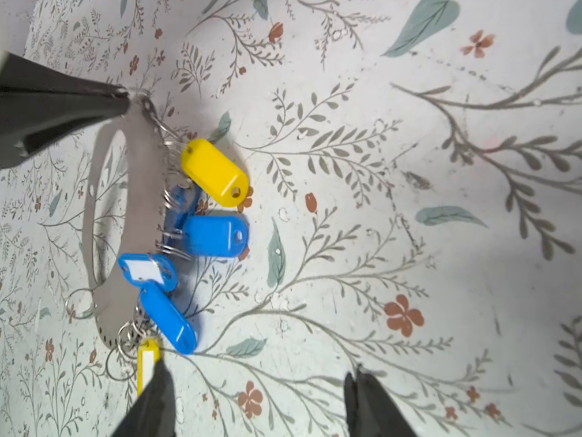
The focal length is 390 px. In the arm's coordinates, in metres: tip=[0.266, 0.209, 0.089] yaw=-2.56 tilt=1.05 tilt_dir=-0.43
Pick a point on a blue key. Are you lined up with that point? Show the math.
Blue key: pixel (216, 235)
Spot straight below the gripper: (396, 370)
Gap right in the picture ≈ -0.090 m
Gap up in the picture ≈ 0.060 m
Picture right, in the arm's axes = (cos(yaw), sin(yaw)) = (cos(-2.56), sin(-2.56)) = (-0.836, -0.549)
Picture up, in the arm's axes = (-sin(yaw), cos(yaw)) = (0.549, -0.836)
Move = gap right · picture right + gap up · picture up = -0.090 · (-0.836, -0.549) + 0.060 · (0.549, -0.836) = (0.108, -0.001) m
New position = tip + move = (0.266, 0.209) + (0.108, -0.001) = (0.374, 0.208) m
Length of the move = √(0.108² + (-0.001)²) = 0.108 m
Lined up (within 0.02 m)? 0.108 ≥ 0.02, so no
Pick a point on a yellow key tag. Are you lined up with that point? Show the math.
Yellow key tag: pixel (150, 348)
Spot straight below the gripper: (396, 370)
Gap right in the picture ≈ -0.149 m
Gap up in the picture ≈ 0.005 m
Picture right, in the arm's axes = (cos(yaw), sin(yaw)) = (cos(-2.56), sin(-2.56)) = (-0.836, -0.549)
Picture up, in the arm's axes = (-sin(yaw), cos(yaw)) = (0.549, -0.836)
Move = gap right · picture right + gap up · picture up = -0.149 · (-0.836, -0.549) + 0.005 · (0.549, -0.836) = (0.127, 0.078) m
New position = tip + move = (0.266, 0.209) + (0.127, 0.078) = (0.393, 0.287) m
Length of the move = √(0.127² + 0.078²) = 0.149 m
Lined up (within 0.02 m)? 0.149 ≥ 0.02, so no
